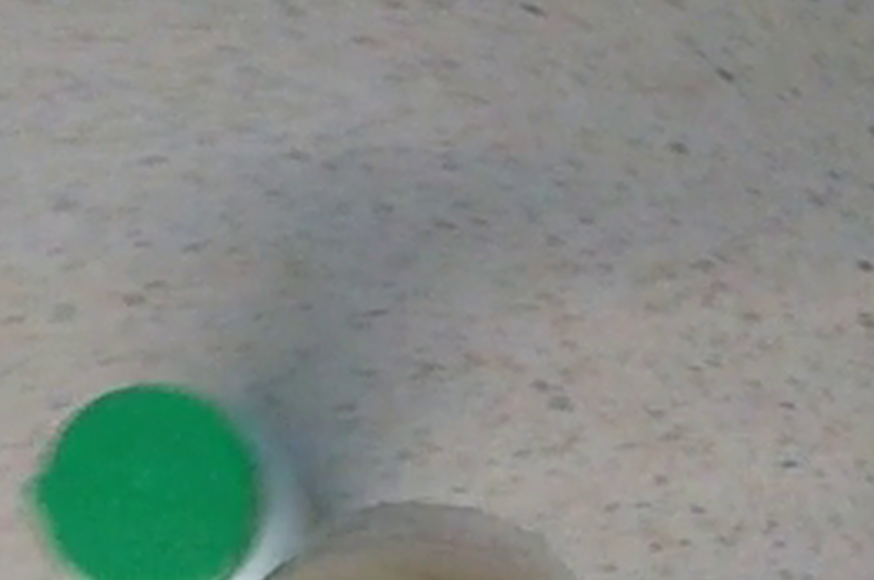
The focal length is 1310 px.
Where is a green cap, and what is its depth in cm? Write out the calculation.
Pixel: (148, 495)
Edge pixels: (75, 418), (233, 576)
Apparent span = sqrt((233 - 75)^2 + (576 - 418)^2) = 223 px
Actual span ≈ 4.1 cm
Depth = focal length * actual span / apparent span = 1310 * 4.1 / 223 = 24.1 cm
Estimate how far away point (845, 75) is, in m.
0.367
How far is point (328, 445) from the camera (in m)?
0.345
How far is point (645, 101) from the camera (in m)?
0.368
